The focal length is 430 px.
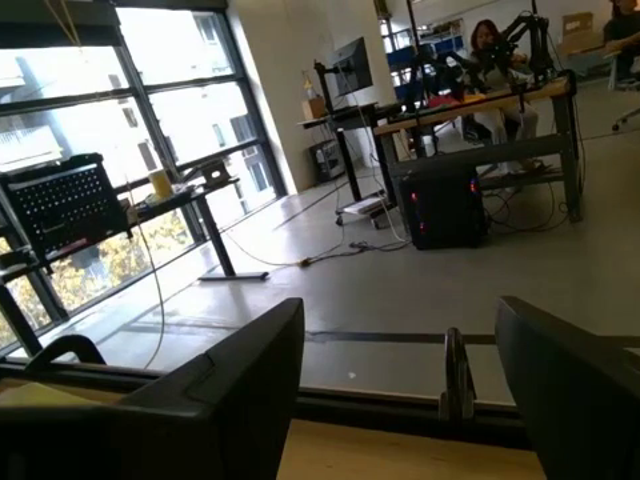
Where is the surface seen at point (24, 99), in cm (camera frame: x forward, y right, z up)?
(334.3, -212.5, 101.8)

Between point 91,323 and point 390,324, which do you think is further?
point 91,323

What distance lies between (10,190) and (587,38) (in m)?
4.101

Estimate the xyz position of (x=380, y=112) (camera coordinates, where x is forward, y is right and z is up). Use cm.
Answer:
(342.6, 49.1, 101.1)

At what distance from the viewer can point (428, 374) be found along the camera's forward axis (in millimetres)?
1568

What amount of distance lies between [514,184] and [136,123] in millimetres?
3231

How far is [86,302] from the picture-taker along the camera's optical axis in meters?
3.516

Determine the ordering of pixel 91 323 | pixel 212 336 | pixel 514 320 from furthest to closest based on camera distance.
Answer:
pixel 91 323, pixel 212 336, pixel 514 320

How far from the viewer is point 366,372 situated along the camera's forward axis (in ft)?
5.585

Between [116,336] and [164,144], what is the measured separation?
1.985 meters

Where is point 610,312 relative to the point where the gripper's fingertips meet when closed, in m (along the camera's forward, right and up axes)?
(1.410, 1.066, -0.254)

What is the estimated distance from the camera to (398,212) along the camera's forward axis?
11.759 ft

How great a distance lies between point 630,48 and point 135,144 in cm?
412.4

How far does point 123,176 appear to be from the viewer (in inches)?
153.30

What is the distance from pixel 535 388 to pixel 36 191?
2453mm

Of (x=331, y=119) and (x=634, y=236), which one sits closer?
(x=634, y=236)

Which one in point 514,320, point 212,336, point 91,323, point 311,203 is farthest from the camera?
point 311,203

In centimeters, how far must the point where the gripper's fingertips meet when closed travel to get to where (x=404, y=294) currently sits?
215.4

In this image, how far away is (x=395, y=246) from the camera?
2.898 meters

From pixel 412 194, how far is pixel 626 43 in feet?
6.803

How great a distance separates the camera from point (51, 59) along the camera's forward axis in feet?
11.499

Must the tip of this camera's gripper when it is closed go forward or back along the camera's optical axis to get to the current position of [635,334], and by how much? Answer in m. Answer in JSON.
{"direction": "forward", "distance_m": 1.265}

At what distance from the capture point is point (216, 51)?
4774mm

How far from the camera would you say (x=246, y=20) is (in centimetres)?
458.7

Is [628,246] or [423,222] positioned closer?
[628,246]

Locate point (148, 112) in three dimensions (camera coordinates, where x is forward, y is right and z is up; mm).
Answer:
(4073, -1530, 1148)

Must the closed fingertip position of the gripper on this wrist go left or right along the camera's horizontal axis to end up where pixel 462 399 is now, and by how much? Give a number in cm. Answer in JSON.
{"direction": "right", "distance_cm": 8.6}
